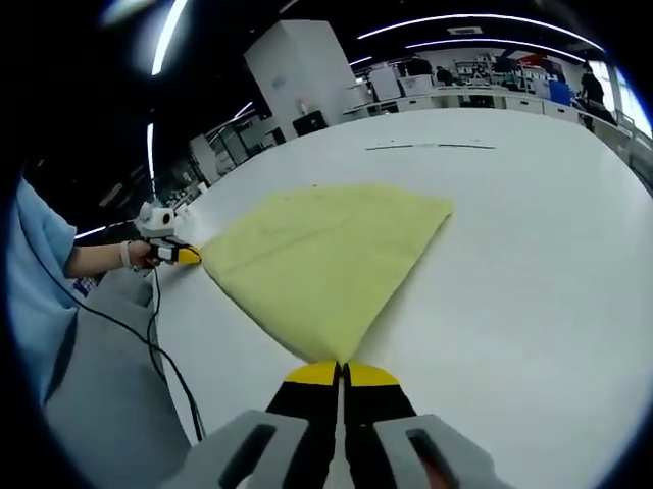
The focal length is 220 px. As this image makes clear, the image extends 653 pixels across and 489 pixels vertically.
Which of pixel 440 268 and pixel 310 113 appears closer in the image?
pixel 440 268

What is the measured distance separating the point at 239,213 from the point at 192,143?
6.320 meters

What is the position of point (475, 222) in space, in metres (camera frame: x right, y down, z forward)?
(0.130, -0.035, 0.171)

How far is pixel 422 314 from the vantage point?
132 millimetres

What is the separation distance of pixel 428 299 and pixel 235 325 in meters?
0.177

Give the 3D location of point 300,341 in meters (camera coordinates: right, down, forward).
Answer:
(-0.026, 0.057, 0.140)

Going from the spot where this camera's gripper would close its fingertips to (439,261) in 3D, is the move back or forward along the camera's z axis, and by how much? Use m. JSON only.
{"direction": "forward", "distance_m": 0.031}

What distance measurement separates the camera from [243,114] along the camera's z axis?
4.520 meters

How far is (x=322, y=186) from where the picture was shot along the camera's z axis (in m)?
0.352

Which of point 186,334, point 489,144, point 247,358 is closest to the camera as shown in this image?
point 247,358

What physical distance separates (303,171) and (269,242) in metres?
0.317

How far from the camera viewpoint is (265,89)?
227.7 cm

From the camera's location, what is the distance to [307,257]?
20.2 cm

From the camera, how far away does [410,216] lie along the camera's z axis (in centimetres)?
19.2

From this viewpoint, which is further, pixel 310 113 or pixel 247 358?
pixel 310 113

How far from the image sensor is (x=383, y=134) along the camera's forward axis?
0.531m

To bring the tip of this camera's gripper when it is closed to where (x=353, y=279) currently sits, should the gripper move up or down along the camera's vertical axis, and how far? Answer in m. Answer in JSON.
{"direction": "up", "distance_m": 0.041}

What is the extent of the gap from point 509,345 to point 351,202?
0.222m

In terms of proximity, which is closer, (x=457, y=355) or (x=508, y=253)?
(x=457, y=355)

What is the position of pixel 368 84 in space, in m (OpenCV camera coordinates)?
(0.366, -2.096, 1.896)

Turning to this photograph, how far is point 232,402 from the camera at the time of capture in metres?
0.126

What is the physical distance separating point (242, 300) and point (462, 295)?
202 mm

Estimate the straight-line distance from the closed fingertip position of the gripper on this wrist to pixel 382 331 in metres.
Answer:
0.020

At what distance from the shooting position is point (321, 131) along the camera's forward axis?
1.098 metres

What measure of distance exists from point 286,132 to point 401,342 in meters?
3.395

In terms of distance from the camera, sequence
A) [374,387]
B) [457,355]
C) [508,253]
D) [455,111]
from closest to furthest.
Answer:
1. [374,387]
2. [457,355]
3. [508,253]
4. [455,111]

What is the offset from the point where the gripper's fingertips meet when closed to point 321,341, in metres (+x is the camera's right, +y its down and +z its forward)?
(-0.022, -0.003, 0.004)
